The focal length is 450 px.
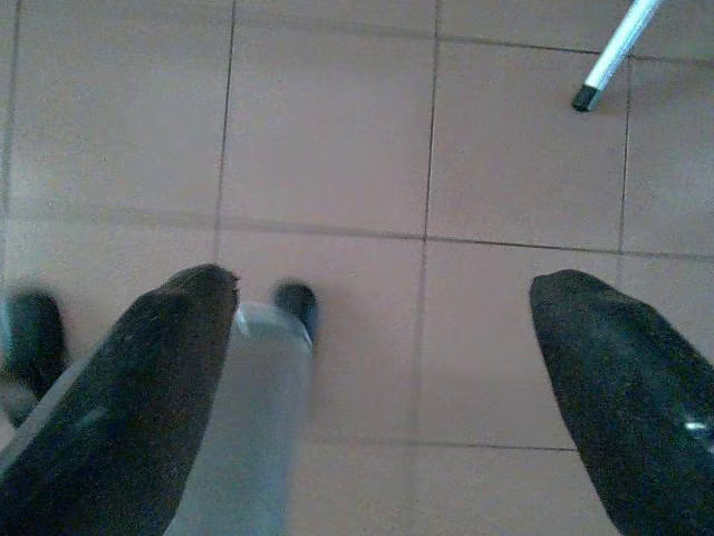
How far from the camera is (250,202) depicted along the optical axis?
0.637m

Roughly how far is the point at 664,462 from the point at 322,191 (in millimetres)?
600

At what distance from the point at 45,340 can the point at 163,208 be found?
0.767 ft

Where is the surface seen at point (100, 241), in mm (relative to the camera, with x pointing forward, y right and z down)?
(631, -355, -26)

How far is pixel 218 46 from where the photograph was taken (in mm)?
634

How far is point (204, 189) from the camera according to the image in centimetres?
63.6

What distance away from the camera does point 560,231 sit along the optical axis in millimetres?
651

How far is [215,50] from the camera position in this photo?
2.081ft

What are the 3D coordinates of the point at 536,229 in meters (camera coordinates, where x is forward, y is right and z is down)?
(0.650, 0.259, -0.045)

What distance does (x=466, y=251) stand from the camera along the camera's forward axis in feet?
2.125

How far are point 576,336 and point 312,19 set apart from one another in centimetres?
66.4

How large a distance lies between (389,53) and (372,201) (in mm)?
210

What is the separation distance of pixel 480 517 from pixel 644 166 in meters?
0.561

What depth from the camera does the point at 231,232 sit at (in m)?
0.636

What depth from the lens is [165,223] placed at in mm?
634

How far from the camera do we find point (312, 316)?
24.71 inches

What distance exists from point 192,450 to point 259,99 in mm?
625

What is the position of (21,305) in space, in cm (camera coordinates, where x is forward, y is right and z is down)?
(61.5, -45.4, 6.1)
